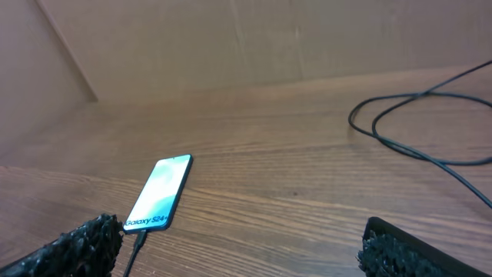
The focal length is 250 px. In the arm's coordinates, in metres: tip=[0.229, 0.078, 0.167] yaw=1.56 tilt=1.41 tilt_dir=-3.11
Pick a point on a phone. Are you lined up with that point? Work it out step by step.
Phone: pixel (160, 191)
Where the gripper would land if lowered vertically: below the image
Gap right in the image ≈ -0.188 m
Gap up in the image ≈ 0.225 m
Image right, in the arm's axes = (cos(yaw), sin(yaw)) = (cos(1.56), sin(1.56)) = (0.011, 1.000)
Image up, in the arm's axes = (-sin(yaw), cos(yaw)) = (-1.000, 0.011)
Move = gap right * image right + gap up * image up = -0.188 * (0.011, 1.000) + 0.225 * (-1.000, 0.011) = (-0.227, -0.186) m
Goal = tip + move = (0.229, 0.078) + (-0.227, -0.186) = (0.002, -0.108) m
Length of the move = sqrt((-0.227)^2 + (-0.186)^2) = 0.293 m
Lined up (within 0.02 m)? 0.293 >= 0.02, so no
